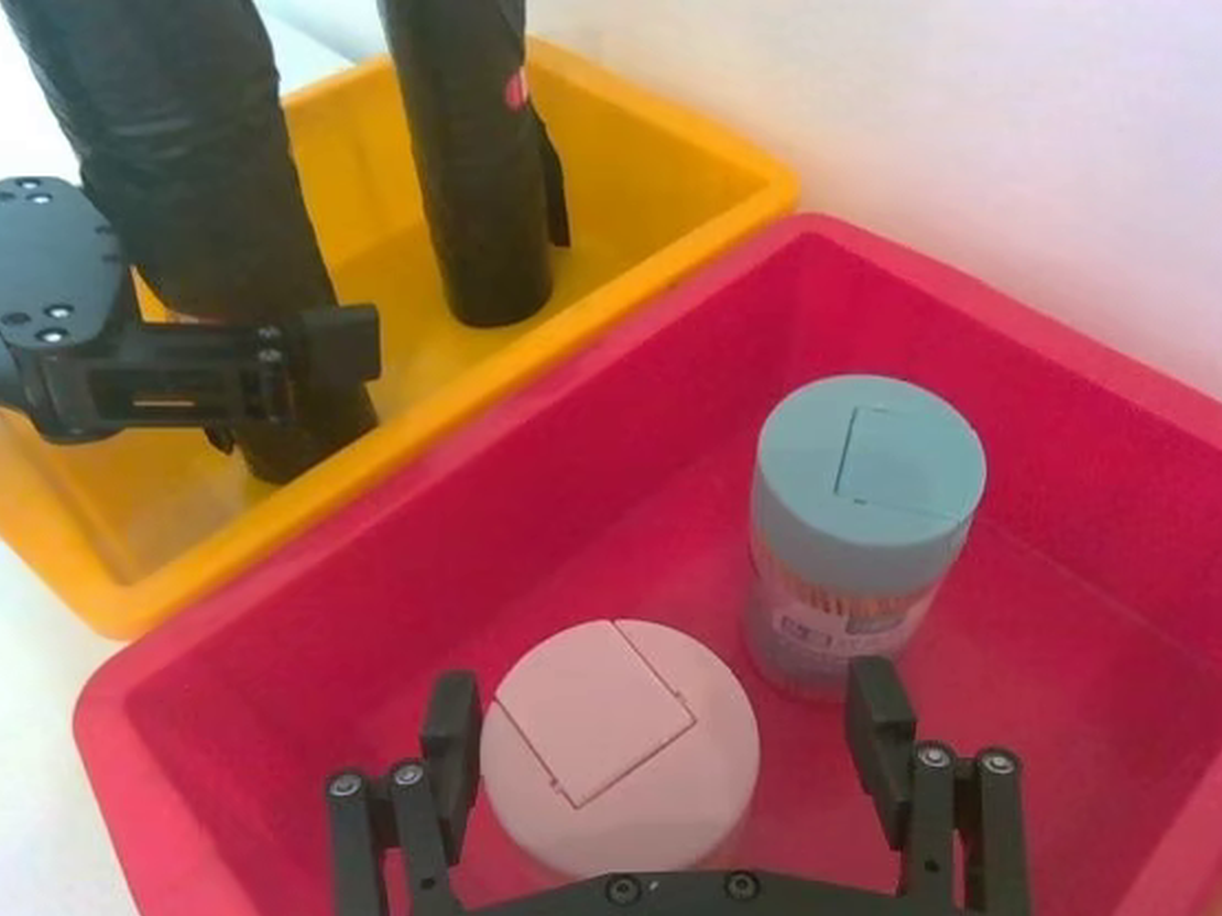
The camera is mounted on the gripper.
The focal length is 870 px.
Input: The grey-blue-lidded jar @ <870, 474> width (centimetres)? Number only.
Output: 4.5
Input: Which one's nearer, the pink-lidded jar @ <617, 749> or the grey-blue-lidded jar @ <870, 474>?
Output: pink-lidded jar
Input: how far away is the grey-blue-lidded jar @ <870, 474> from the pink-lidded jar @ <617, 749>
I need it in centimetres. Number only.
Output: 7.9
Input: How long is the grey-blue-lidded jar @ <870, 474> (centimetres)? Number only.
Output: 6.8
